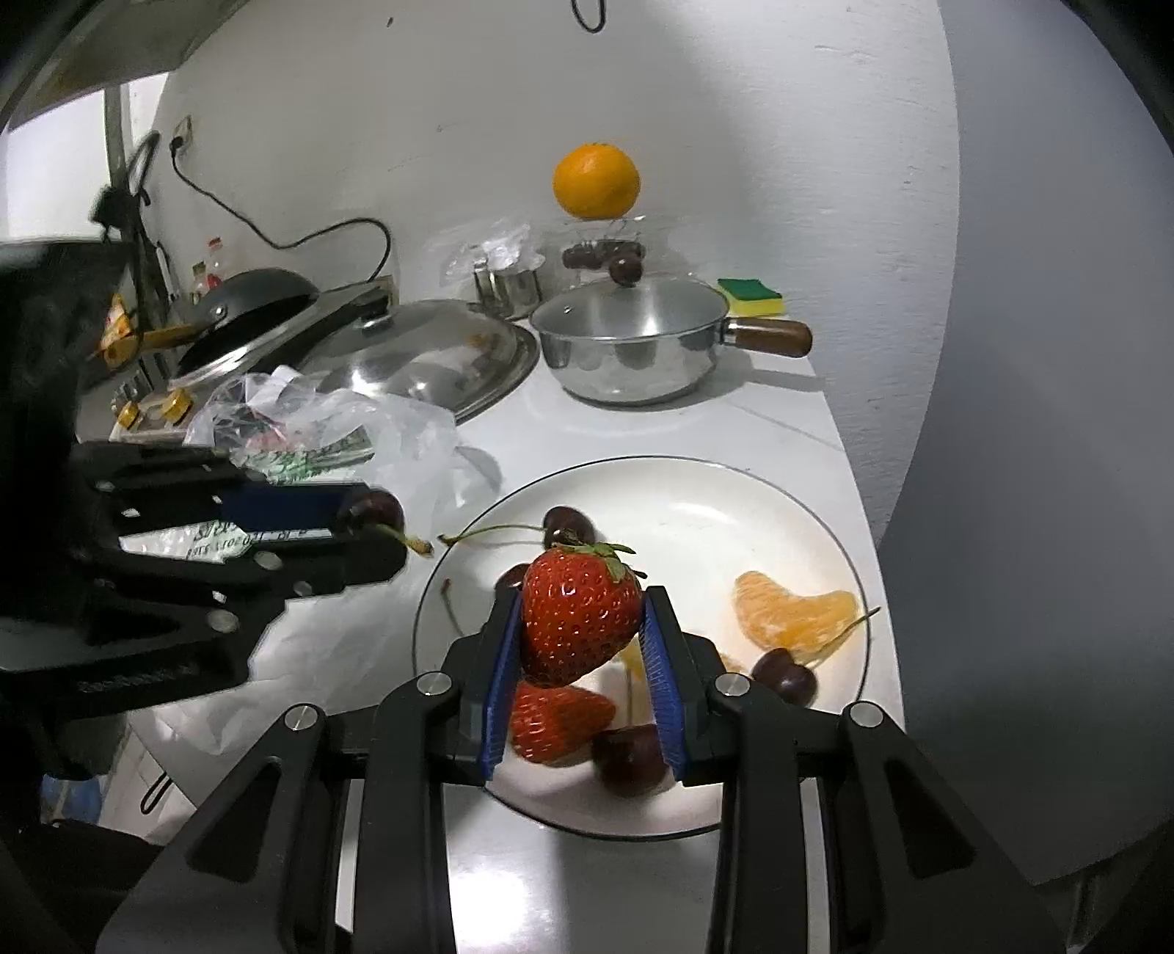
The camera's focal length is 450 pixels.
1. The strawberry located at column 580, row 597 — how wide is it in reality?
0.029 m
